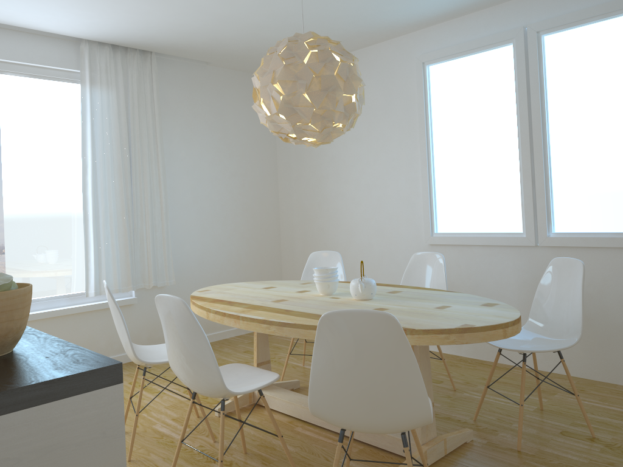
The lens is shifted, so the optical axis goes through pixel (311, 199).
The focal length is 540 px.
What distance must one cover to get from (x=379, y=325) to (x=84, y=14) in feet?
10.8

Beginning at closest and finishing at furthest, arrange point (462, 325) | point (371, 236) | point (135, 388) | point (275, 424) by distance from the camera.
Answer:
point (462, 325) < point (275, 424) < point (135, 388) < point (371, 236)

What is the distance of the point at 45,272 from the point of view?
4265mm

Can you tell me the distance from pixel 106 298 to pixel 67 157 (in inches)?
48.1

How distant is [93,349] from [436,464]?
9.90 feet

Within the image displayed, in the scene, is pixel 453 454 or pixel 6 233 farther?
pixel 6 233

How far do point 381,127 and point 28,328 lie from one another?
3.81 metres

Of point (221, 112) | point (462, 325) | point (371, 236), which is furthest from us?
point (221, 112)

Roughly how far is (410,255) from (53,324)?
295cm

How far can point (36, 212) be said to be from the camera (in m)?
4.24

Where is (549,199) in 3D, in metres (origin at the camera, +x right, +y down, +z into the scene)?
(1.66, 0.00, 3.77)

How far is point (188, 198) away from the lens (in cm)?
510

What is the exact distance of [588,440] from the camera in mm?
2723

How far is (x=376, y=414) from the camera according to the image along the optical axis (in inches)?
71.5

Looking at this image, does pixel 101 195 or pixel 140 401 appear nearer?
pixel 140 401

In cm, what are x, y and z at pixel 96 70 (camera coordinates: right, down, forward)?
(-179, -107, 448)

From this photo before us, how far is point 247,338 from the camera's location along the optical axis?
528 centimetres

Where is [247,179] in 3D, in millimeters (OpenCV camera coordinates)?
(-666, -213, 5589)

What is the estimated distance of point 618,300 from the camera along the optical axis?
138 inches

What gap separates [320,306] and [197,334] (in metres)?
0.79

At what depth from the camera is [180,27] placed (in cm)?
420

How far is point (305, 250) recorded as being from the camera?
5.60 m

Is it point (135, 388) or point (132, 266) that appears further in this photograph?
point (132, 266)
